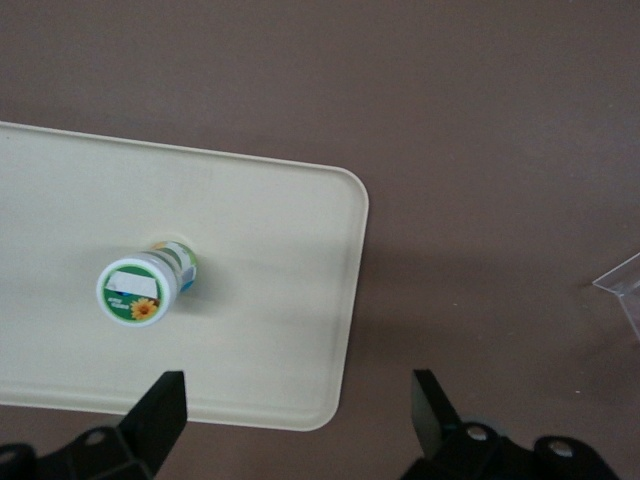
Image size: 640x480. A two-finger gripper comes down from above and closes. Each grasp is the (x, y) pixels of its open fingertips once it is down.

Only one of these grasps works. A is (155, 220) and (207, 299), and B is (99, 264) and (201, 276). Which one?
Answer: B

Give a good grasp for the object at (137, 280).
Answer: [[120, 243], [179, 318]]

